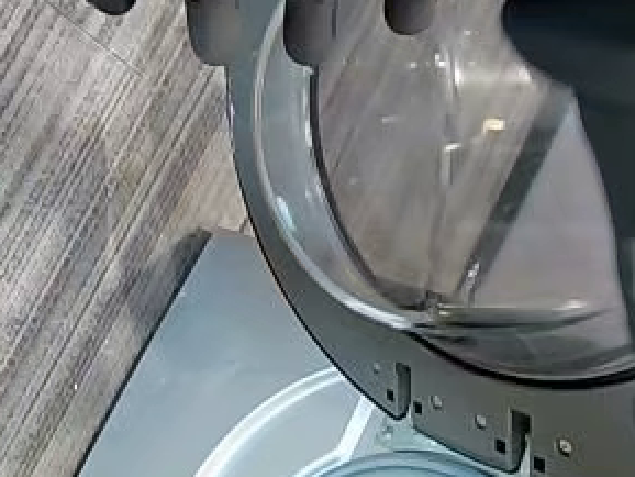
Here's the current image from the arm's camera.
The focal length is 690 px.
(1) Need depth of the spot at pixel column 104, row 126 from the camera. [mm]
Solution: Roughly 681 mm from the viewpoint.
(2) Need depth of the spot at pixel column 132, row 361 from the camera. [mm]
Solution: Roughly 758 mm from the viewpoint.
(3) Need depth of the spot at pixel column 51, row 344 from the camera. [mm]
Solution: Roughly 695 mm from the viewpoint.
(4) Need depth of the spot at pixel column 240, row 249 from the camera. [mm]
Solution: Roughly 692 mm from the viewpoint.
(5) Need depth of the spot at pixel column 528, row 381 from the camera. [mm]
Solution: Roughly 409 mm from the viewpoint.
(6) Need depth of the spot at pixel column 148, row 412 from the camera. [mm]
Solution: Roughly 643 mm from the viewpoint.
